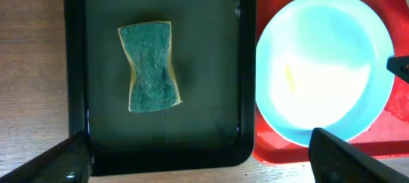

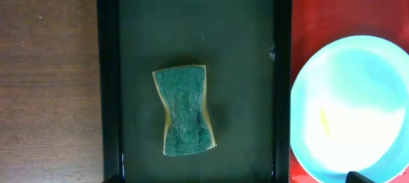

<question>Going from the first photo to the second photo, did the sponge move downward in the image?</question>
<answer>yes</answer>
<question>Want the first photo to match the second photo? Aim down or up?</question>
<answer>up</answer>
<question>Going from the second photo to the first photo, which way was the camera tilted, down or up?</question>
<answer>down</answer>
